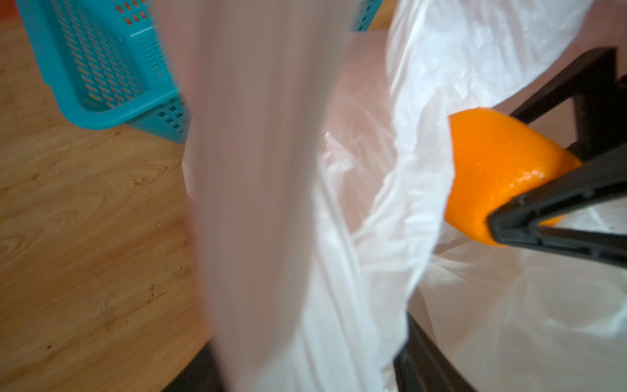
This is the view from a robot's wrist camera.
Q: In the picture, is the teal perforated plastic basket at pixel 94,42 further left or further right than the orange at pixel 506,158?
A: left
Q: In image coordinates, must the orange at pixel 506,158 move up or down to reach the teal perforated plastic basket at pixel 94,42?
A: up
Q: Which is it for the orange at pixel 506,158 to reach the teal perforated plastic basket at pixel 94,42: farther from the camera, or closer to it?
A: farther
